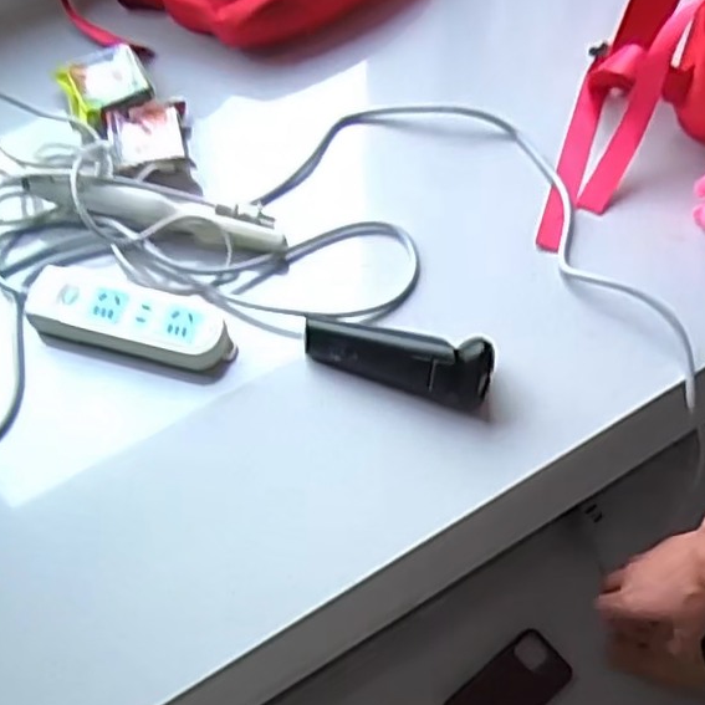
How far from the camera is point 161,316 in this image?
0.646m

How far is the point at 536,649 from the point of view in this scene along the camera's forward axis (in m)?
0.951

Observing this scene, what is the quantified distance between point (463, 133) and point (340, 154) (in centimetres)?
12.2

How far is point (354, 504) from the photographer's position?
0.605m

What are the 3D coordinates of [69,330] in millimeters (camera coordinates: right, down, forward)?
(-241, -18, 653)

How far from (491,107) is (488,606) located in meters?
0.643

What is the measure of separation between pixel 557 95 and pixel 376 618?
70.8 centimetres

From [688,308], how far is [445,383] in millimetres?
248

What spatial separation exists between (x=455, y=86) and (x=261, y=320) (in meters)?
0.497

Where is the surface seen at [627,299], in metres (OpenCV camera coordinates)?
(0.233, -0.044, 0.666)

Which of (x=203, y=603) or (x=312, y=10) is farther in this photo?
(x=312, y=10)

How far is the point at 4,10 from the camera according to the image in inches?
35.69

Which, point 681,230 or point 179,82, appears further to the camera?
point 179,82

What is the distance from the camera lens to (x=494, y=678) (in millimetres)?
939

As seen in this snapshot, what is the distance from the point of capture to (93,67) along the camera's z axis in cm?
80.7

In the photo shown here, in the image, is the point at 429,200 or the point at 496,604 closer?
the point at 429,200

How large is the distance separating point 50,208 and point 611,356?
20.89 inches

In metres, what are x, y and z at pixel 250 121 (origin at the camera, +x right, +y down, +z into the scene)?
(-0.117, -0.262, 0.912)

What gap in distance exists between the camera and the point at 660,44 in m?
0.700

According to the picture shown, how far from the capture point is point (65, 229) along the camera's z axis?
0.723 m

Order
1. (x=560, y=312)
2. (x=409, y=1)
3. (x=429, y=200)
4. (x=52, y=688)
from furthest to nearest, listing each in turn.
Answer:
(x=409, y=1) > (x=429, y=200) > (x=560, y=312) > (x=52, y=688)

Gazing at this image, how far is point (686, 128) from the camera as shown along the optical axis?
78.1 centimetres

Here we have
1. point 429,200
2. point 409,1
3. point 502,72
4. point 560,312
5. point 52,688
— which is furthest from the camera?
point 502,72
